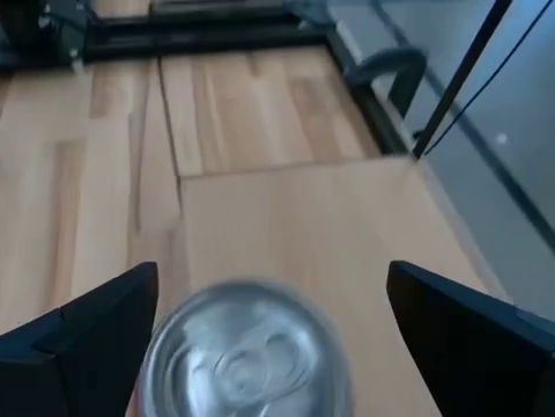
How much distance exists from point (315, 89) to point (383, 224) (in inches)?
8.87

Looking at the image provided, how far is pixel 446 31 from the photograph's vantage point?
7.532 feet

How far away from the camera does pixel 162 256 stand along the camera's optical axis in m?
0.298

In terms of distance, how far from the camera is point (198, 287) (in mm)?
238

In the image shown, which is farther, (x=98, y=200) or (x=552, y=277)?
(x=552, y=277)

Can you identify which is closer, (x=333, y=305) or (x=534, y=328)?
(x=534, y=328)

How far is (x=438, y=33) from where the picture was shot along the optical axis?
2.280m

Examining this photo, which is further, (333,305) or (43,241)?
(43,241)

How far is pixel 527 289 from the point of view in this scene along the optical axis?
1303 mm

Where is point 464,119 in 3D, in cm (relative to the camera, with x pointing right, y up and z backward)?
(85.5, 40.8, -180.8)

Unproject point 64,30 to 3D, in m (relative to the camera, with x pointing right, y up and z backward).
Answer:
(-0.257, 0.214, -0.425)

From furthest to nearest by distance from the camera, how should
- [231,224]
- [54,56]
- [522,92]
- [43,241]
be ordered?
[522,92], [54,56], [43,241], [231,224]

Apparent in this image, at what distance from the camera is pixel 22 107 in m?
0.383

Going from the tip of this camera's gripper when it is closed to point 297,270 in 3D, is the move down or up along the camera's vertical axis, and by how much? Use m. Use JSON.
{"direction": "down", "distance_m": 0.022}

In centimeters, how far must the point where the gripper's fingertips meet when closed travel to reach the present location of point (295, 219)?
16.9

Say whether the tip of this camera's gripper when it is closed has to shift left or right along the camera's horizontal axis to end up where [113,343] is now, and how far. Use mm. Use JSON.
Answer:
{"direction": "left", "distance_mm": 34}

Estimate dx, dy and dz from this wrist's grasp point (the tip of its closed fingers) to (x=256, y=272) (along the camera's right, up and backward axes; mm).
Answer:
(-15, -24, -139)

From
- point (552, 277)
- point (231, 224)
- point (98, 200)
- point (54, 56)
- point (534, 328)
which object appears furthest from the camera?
point (552, 277)

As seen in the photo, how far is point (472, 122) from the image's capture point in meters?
1.801

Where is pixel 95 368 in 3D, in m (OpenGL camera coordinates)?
(-0.034, -0.030, -0.067)

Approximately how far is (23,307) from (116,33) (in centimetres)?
35.7

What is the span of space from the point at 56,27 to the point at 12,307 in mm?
332

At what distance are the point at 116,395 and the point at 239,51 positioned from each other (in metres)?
0.471

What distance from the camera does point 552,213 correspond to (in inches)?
59.50

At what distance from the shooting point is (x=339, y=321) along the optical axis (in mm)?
235

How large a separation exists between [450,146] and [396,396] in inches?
65.56

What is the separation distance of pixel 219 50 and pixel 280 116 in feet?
0.459
